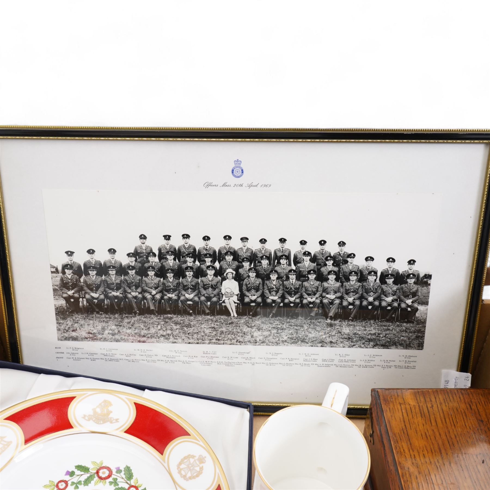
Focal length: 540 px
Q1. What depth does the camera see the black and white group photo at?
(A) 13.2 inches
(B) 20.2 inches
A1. (B) 20.2 inches

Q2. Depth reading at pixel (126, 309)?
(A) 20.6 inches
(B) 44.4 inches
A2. (A) 20.6 inches

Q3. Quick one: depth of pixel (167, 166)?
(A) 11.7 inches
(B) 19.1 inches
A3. (B) 19.1 inches

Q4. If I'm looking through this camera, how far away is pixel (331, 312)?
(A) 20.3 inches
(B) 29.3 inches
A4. (A) 20.3 inches

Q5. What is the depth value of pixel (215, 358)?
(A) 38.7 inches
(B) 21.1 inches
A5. (B) 21.1 inches

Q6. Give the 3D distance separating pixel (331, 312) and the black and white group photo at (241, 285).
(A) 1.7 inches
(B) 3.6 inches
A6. (B) 3.6 inches

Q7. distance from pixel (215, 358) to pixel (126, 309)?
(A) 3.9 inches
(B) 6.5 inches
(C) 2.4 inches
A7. (A) 3.9 inches

